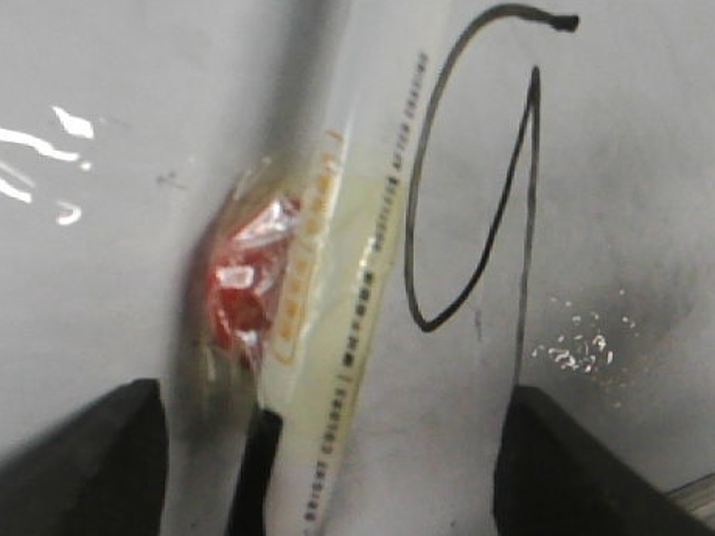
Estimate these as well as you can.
farther one between the spot at [712, 446] and the spot at [246, 297] = The spot at [712, 446]
shallower of the marker located at [356, 252] and the spot at [686, 59] = The marker located at [356, 252]
depth at the spot at [303, 516] = 0.118 meters
the spot at [571, 266]-the spot at [348, 341] closer to camera = The spot at [348, 341]
distance camera to the spot at [681, 240] = 0.225 meters
